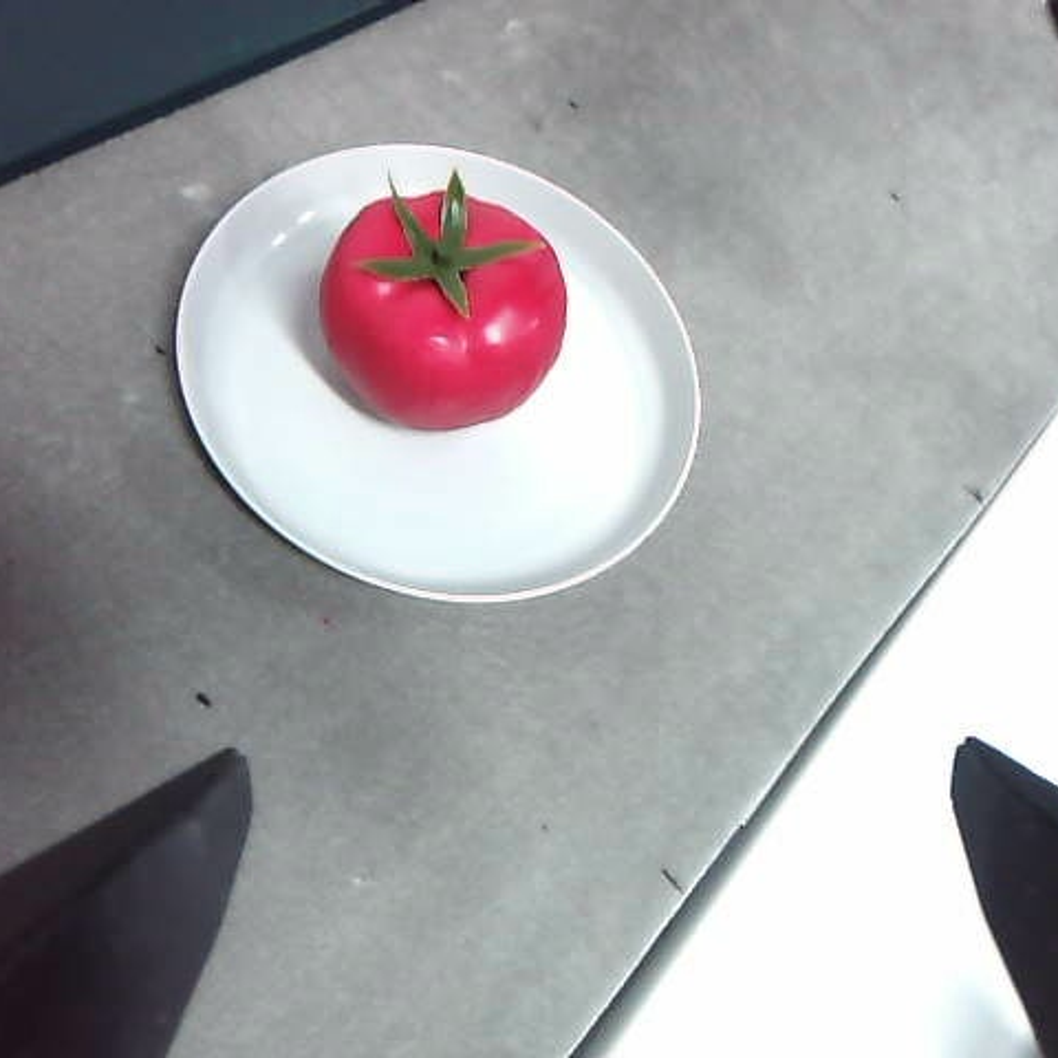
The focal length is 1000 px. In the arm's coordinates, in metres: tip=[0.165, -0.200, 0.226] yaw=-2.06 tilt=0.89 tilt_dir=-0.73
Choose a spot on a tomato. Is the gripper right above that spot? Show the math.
Tomato: pixel (441, 307)
Spot straight below the gripper: (417, 948)
Error right in the image ≈ -0.016 m, after correcting for the viewing angle (in raw pixels, the point is right of the landing spot)
Error up in the image ≈ 0.177 m
Image right, in the arm's axes = (cos(yaw), sin(yaw)) = (cos(-2.06), sin(-2.06)) = (-0.470, -0.883)
Image up, in the arm's axes = (-sin(yaw), cos(yaw)) = (0.883, -0.470)
Move = error right × image right + error up × image up = -0.016 × (-0.470, -0.883) + 0.177 × (0.883, -0.470) = (0.164, -0.069) m
Goal = tip + move = (0.165, -0.200) + (0.164, -0.069) = (0.329, -0.269) m
Distance to move = √(0.164² + (-0.069)²) = 0.178 m
Lined up (within 0.02 m)? 0.178 ≥ 0.02, so no
